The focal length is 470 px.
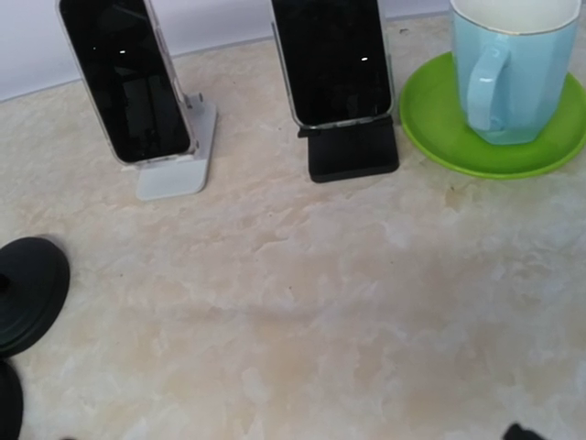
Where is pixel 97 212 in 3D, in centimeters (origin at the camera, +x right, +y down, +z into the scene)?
(-17.6, -0.8, 41.2)

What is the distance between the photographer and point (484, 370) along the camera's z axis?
25.4cm

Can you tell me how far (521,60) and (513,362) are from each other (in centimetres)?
17.7

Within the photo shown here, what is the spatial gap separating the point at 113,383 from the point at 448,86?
35.2cm

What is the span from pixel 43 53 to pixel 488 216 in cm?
58.1

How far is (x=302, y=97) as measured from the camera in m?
0.33

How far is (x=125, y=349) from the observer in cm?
32.3

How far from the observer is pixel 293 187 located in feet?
1.21

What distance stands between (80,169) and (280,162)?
21.9 cm

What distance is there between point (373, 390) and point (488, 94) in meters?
0.18

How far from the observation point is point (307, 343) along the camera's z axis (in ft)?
0.96

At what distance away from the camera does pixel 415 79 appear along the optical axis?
0.38m

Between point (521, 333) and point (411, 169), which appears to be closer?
point (521, 333)

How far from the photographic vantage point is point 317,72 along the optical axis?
12.43 inches

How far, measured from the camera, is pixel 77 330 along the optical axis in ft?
1.12

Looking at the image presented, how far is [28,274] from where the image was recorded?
365mm

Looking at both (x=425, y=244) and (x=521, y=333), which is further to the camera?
(x=425, y=244)

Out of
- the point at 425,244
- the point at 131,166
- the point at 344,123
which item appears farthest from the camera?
the point at 131,166

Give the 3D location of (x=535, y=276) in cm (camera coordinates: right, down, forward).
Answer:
(15.8, 3.6, 27.7)

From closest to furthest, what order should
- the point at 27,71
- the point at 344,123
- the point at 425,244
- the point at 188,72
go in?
the point at 425,244 < the point at 344,123 < the point at 188,72 < the point at 27,71

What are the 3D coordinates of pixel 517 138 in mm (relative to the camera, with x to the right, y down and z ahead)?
(166, -59, 316)

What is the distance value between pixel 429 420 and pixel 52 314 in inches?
11.52
